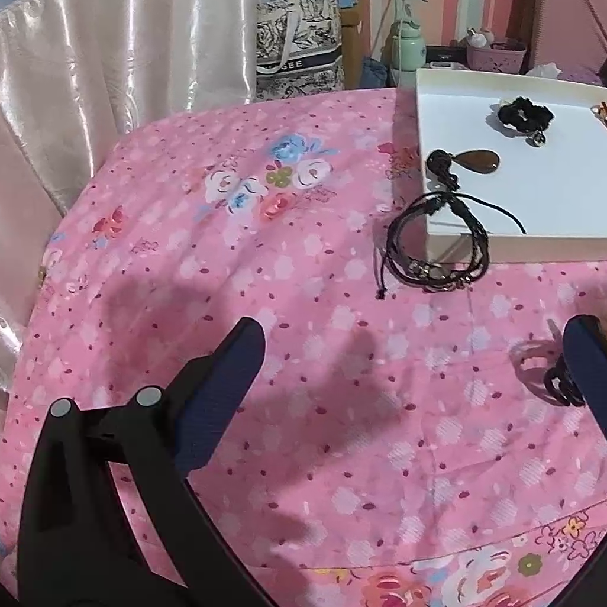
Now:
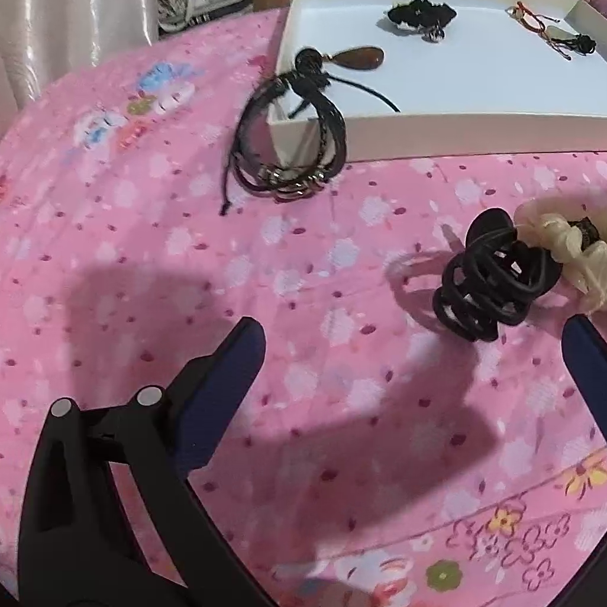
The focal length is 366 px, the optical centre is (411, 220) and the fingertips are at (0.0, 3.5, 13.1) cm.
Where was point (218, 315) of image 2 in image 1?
[381, 380]
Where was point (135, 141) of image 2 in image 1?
[281, 214]
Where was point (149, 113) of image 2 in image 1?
[289, 186]
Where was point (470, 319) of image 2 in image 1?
[569, 393]
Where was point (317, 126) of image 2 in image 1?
[468, 242]
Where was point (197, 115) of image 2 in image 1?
[341, 199]
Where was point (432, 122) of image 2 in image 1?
[549, 240]
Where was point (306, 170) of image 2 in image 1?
[456, 274]
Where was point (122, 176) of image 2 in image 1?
[279, 251]
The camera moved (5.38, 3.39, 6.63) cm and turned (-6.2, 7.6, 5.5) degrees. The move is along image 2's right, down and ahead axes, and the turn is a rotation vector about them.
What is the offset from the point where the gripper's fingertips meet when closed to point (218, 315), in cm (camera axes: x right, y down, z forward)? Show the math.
In image 1: (381, 380)
Lens distortion: too large to triangulate
Estimated depth ≈ 15.2 cm
Right of the camera ≈ -9.2 cm
Down from the camera ≈ 4.5 cm
Offset = (right, down, depth) - fingertips = (-9.2, 4.5, 15.2) - (0.0, 3.5, 13.1) = (-9.2, 1.0, 2.1) cm
If I closed now, would that point be between the fingertips? no
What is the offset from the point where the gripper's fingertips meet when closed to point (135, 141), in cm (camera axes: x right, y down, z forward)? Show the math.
In image 1: (281, 214)
Lens distortion: too large to triangulate
Estimated depth ≈ 20.5 cm
Right of the camera ≈ -20.0 cm
Down from the camera ≈ -5.7 cm
Offset = (right, down, depth) - fingertips = (-20.0, -5.7, 20.5) - (0.0, 3.5, 13.1) = (-20.0, -9.2, 7.4) cm
If I closed now, would that point be between the fingertips? no
